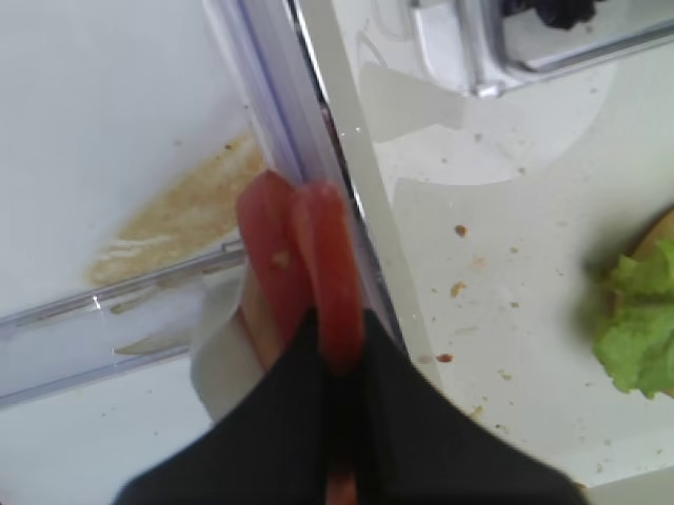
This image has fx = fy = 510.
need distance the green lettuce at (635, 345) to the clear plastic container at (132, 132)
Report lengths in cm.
17.3 cm.

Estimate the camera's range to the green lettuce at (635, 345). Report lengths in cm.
17.1 cm.

